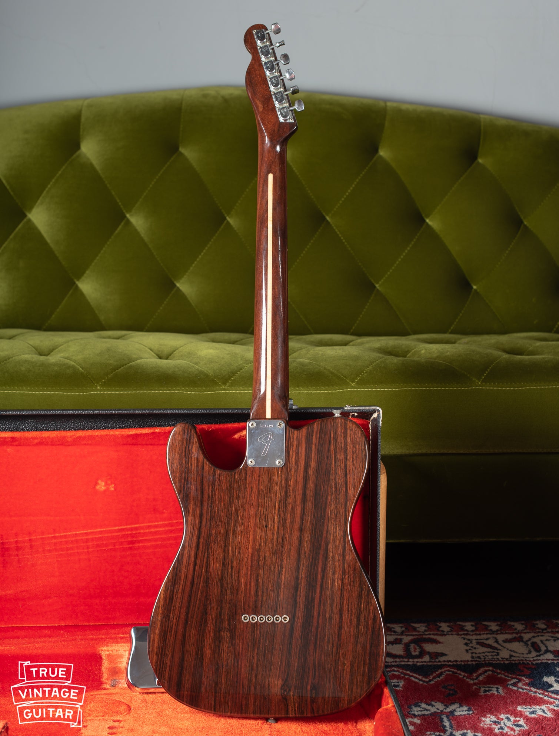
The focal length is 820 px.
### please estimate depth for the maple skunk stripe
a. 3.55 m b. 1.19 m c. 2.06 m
b. 1.19 m

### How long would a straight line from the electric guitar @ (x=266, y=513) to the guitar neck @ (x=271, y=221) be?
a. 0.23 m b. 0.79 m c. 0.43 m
c. 0.43 m

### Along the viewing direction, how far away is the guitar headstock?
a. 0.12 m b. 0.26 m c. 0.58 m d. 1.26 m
d. 1.26 m

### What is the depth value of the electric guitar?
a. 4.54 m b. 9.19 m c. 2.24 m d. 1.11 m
d. 1.11 m

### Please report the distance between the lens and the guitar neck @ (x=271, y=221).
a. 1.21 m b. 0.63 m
a. 1.21 m

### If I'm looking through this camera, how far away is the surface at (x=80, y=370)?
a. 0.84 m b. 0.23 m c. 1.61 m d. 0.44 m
c. 1.61 m

